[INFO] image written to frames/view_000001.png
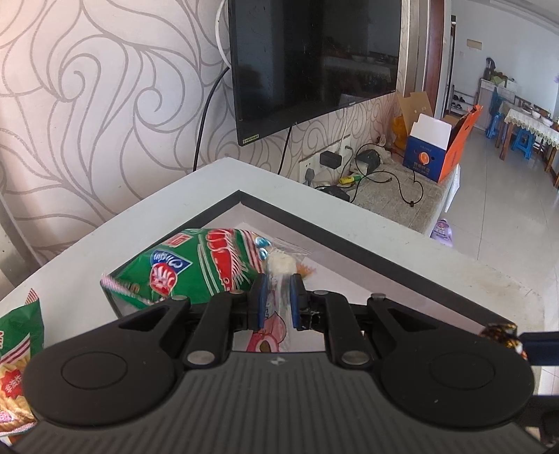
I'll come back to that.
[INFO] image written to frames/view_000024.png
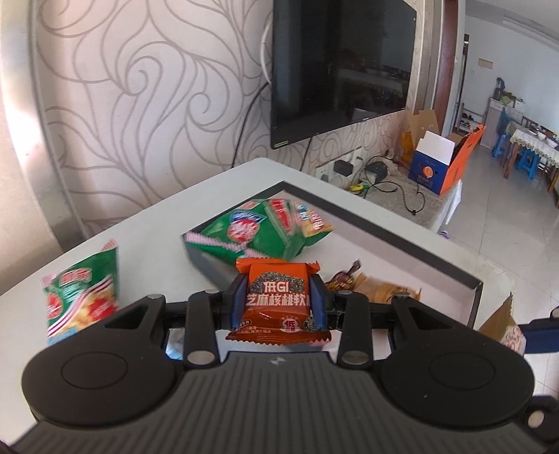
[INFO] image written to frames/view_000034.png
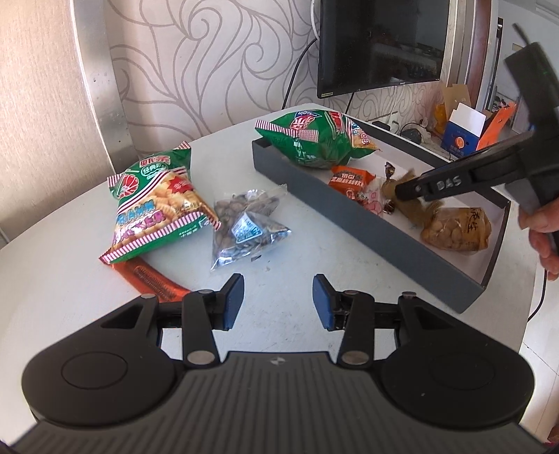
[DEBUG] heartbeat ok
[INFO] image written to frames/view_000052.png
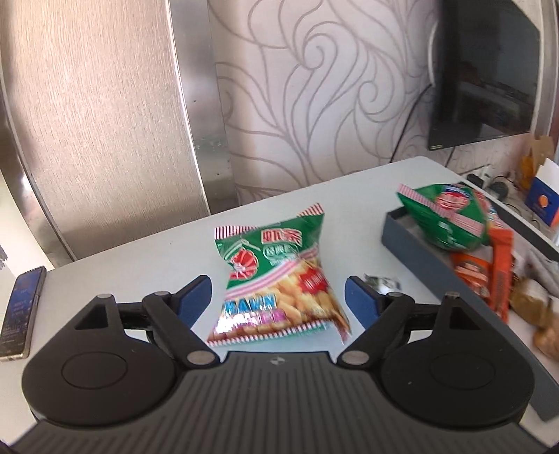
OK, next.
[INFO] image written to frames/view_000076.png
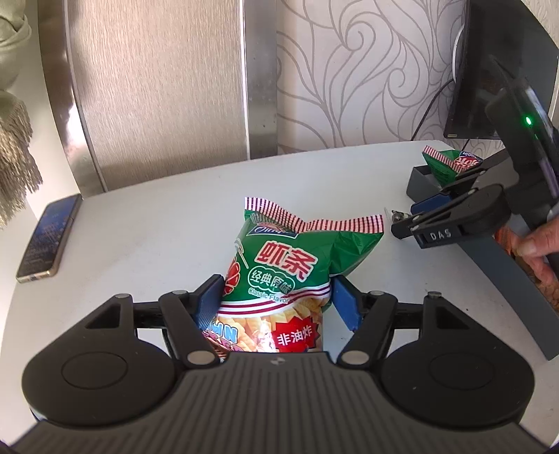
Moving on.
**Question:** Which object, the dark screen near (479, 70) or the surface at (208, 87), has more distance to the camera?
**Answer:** The dark screen near (479, 70)

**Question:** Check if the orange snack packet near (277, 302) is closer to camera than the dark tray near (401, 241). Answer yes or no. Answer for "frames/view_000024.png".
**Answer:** Yes

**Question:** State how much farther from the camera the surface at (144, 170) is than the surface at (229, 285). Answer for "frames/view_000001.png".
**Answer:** 299 millimetres

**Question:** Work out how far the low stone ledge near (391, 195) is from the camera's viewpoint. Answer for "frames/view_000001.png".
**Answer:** 986 millimetres

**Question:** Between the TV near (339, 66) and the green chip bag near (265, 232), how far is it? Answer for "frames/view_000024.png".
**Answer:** 615 millimetres

